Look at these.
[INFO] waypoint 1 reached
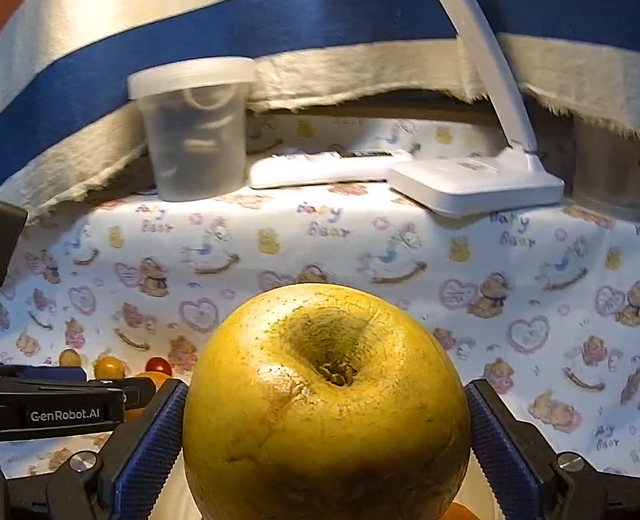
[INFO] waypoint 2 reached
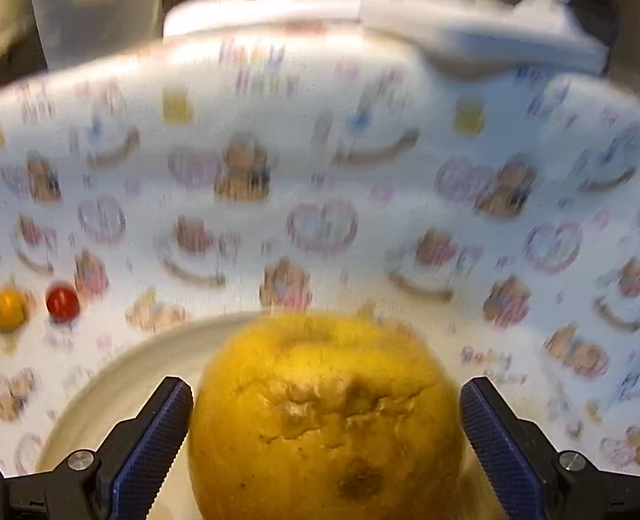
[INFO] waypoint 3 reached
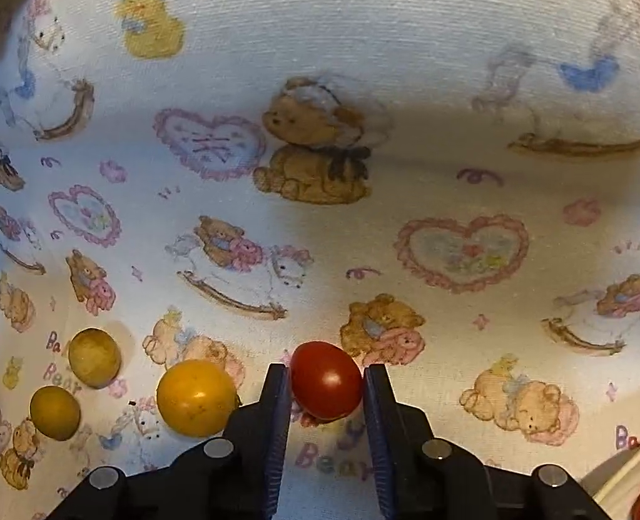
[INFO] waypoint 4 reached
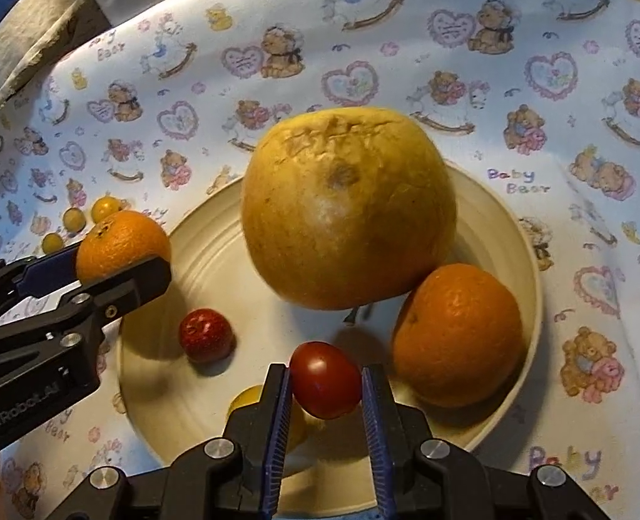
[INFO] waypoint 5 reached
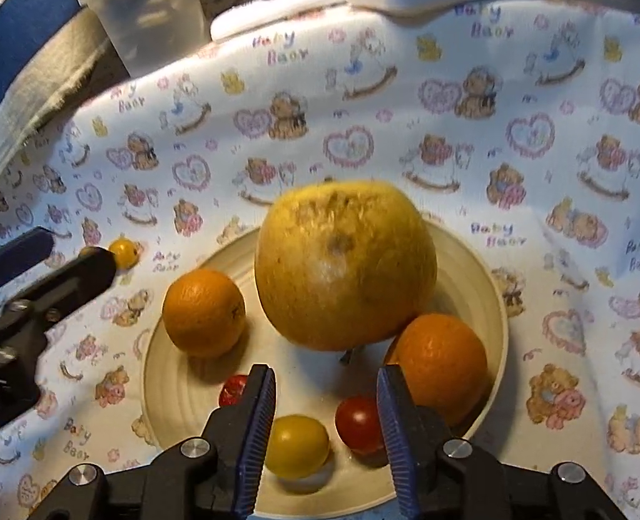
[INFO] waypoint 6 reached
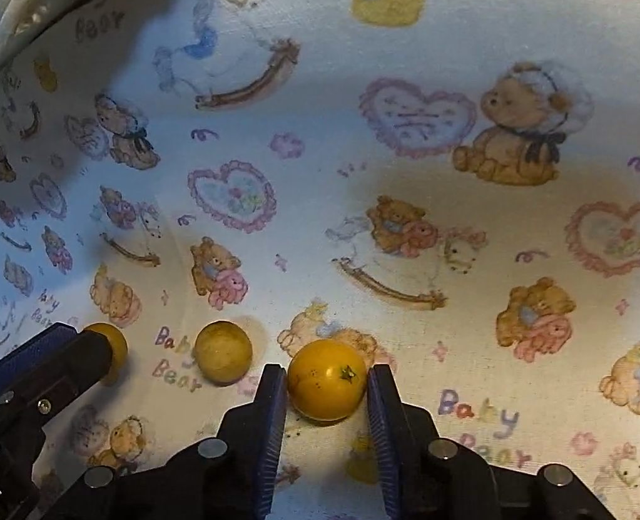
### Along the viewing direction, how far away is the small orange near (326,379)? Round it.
12 cm

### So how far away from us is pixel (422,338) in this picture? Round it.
14 cm

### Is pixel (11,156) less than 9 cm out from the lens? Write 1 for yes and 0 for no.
0

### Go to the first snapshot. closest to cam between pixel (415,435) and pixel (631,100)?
Pixel (415,435)

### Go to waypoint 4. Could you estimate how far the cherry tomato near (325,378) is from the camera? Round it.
12 cm

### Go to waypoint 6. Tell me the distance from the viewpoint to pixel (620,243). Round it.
9 cm

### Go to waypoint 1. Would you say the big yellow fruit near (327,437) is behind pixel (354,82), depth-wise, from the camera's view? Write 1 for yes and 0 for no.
0

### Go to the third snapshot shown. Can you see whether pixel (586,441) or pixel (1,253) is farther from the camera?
Pixel (1,253)

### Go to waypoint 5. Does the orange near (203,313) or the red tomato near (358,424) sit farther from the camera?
The orange

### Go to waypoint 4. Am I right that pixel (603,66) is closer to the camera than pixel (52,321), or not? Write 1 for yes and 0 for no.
0

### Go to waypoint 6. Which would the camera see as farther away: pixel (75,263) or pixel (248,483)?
Pixel (75,263)

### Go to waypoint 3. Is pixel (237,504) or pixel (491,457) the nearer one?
Pixel (237,504)

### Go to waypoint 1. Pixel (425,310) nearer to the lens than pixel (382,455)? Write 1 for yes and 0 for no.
0

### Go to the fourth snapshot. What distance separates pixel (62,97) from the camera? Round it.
25 cm

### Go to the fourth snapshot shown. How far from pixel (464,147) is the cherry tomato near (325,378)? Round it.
18 cm

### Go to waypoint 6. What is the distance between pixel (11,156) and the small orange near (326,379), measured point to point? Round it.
21 cm

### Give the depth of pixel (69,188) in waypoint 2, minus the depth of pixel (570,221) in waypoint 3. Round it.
11 cm

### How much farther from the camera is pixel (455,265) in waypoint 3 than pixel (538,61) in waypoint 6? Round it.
4 cm

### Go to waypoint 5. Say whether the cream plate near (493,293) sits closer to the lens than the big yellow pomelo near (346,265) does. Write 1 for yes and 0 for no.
0

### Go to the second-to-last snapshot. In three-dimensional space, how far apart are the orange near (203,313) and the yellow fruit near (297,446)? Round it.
9 cm

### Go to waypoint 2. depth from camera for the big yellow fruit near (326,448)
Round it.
8 cm

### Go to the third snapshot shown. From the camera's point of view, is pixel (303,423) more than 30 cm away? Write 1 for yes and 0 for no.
0

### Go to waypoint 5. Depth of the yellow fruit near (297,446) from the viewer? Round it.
14 cm

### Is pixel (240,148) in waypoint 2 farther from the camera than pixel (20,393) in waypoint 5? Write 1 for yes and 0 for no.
1

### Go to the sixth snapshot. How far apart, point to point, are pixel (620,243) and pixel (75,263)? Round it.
27 cm

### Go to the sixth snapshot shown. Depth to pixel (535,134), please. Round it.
8 cm

